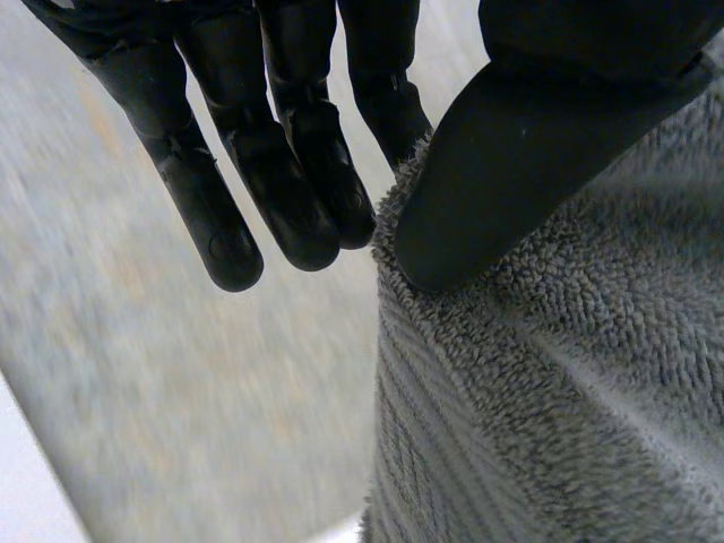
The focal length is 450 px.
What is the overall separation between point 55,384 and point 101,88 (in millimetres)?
361

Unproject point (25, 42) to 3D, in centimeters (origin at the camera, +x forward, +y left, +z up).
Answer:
(52.0, 39.8, 27.5)

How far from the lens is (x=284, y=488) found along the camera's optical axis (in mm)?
571

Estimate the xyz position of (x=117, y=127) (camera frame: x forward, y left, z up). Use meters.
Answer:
(0.535, 0.299, 0.180)

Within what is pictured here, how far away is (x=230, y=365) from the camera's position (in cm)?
55.9

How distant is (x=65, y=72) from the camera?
0.526 metres

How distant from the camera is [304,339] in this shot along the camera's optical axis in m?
0.571

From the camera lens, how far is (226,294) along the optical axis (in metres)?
0.557

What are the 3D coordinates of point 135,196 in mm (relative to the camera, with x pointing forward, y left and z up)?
(540, 279, 97)

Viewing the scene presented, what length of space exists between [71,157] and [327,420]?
0.451 meters

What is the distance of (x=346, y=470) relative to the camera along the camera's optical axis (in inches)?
22.90

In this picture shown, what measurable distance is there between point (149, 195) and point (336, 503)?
1.511 ft

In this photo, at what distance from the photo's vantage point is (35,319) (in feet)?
1.728

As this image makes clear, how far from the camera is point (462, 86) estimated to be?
597 mm

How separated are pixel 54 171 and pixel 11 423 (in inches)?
11.67

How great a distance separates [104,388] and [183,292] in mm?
150

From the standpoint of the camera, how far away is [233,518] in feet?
1.844

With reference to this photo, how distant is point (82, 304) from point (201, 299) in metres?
0.141
